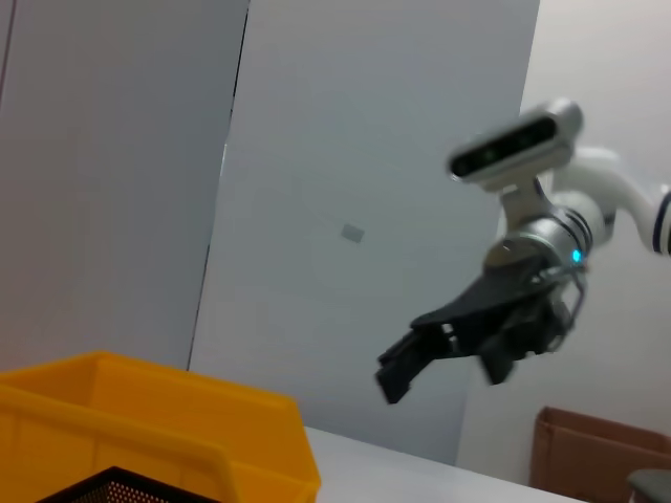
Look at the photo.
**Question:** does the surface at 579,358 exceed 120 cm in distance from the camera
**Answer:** yes

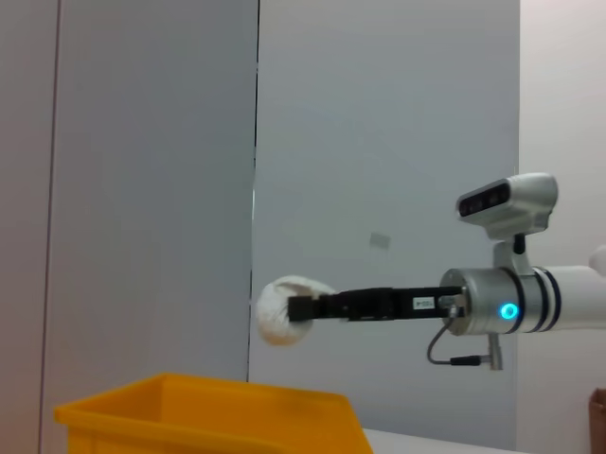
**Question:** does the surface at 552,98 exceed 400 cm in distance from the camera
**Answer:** no

